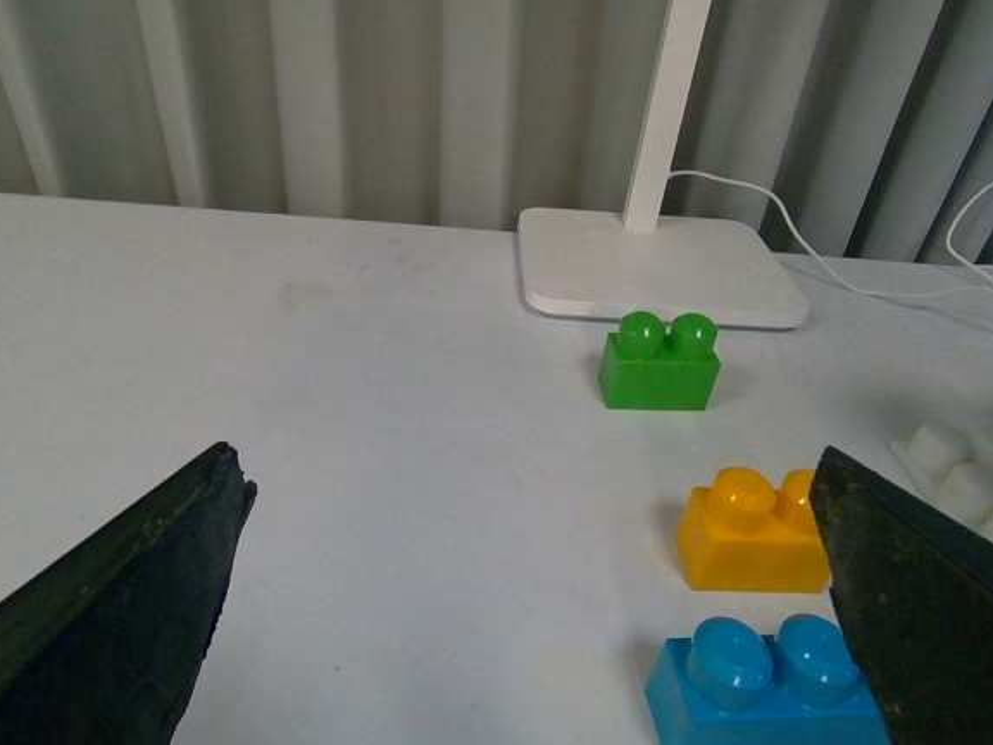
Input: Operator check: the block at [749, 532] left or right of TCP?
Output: Right.
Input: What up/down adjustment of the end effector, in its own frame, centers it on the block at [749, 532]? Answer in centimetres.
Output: 16 cm down.
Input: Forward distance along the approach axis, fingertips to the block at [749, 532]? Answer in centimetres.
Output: About 14 cm.
